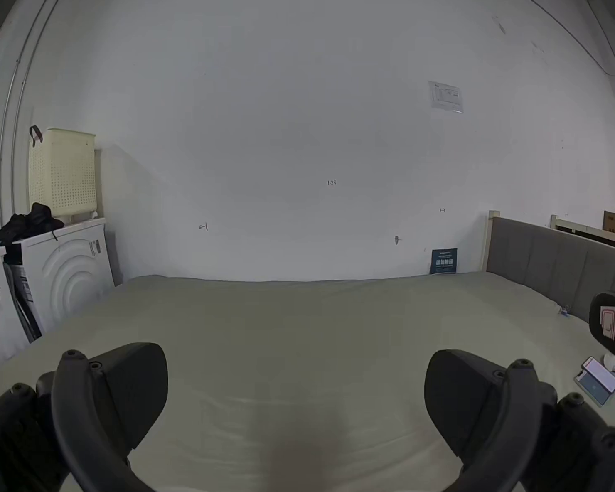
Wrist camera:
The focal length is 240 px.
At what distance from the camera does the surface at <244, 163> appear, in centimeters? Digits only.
104.0
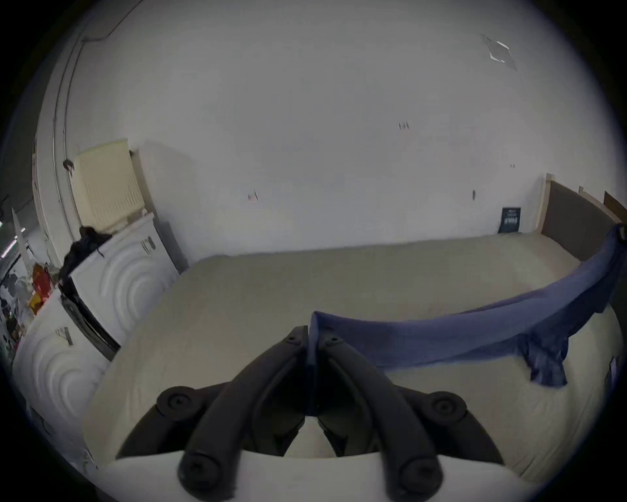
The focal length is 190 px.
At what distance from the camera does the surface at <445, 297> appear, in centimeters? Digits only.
41.3
